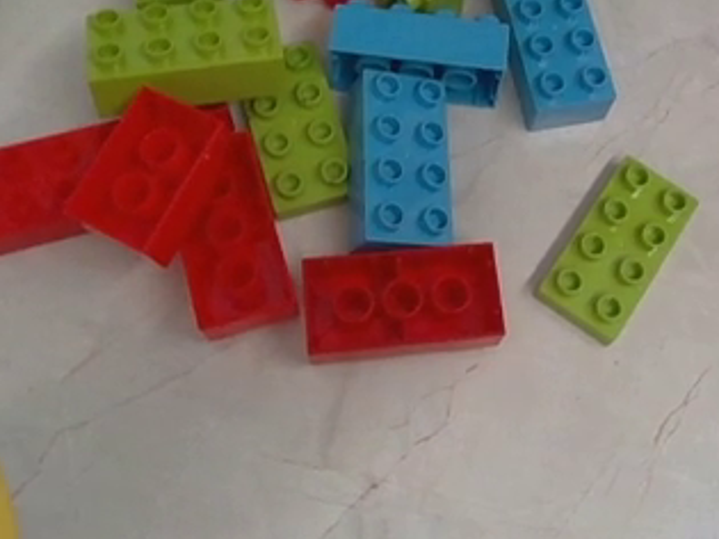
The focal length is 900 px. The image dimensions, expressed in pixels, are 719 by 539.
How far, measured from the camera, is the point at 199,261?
30.0 cm

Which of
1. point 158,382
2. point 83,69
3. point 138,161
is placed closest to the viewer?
point 138,161

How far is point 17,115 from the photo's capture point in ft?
1.108

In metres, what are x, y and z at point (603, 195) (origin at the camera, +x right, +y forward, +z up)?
(0.089, 0.318, 0.027)

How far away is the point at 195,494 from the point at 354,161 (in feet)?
0.395

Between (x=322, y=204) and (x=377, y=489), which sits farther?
(x=322, y=204)

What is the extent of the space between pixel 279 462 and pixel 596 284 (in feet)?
0.399

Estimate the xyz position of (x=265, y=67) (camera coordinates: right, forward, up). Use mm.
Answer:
(-31, 301, 68)

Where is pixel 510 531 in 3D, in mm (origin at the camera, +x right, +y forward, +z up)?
(49, 296, -84)

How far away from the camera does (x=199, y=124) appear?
11.39 inches

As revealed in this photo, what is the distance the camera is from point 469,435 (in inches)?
11.99

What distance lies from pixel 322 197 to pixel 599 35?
13.2cm

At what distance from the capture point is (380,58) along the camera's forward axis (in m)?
0.319

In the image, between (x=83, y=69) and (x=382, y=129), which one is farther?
(x=83, y=69)

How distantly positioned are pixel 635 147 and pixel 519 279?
71 millimetres

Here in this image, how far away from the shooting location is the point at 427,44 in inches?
12.24

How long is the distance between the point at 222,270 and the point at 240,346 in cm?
3.0

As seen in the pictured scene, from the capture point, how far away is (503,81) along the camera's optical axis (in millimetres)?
320

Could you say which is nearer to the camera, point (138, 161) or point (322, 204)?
point (138, 161)

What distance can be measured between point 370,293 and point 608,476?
100 millimetres

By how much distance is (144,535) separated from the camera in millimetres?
298

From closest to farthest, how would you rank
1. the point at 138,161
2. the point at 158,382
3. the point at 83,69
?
the point at 138,161 < the point at 158,382 < the point at 83,69

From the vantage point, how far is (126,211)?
28.3 cm
